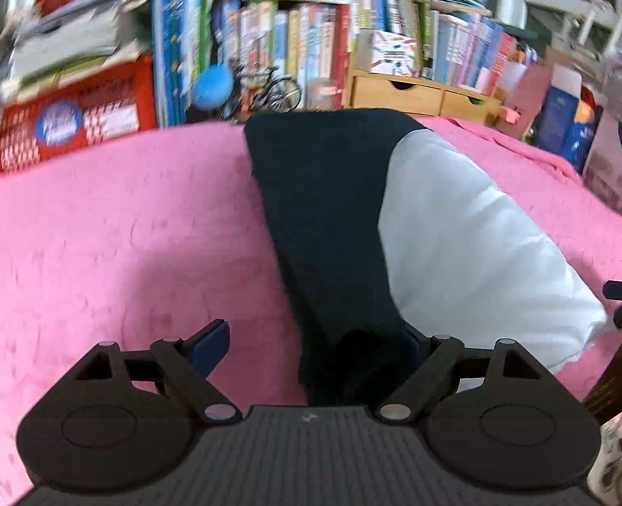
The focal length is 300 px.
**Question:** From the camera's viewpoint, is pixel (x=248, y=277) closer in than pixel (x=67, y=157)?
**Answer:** Yes

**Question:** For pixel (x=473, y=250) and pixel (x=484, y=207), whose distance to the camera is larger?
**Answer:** As for pixel (x=473, y=250) and pixel (x=484, y=207), the farther away is pixel (x=484, y=207).

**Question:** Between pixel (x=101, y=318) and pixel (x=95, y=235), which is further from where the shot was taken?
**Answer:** Comparing how far pixel (x=95, y=235) and pixel (x=101, y=318) are from the camera, the farther is pixel (x=95, y=235).

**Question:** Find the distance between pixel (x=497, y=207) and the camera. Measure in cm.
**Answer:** From the lens, pixel (x=497, y=207) is about 19.0 cm away.

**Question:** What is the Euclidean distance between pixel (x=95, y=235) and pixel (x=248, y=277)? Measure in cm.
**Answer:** Measured in 3D, the distance from pixel (x=95, y=235) to pixel (x=248, y=277) is 15.2 cm.

